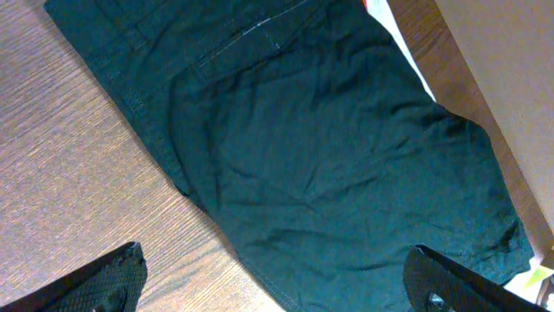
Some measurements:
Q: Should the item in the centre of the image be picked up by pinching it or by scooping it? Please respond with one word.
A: Pinching
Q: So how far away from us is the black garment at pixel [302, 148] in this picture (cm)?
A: 27.3 cm
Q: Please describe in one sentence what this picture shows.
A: A dark teal piece of fabric lies spread out on a brown wood-grain surface, with two black gripper fingers visible at the lower corners.
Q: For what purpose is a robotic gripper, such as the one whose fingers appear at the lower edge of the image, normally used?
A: Grasping and moving objects
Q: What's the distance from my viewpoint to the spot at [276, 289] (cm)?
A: 28.1 cm
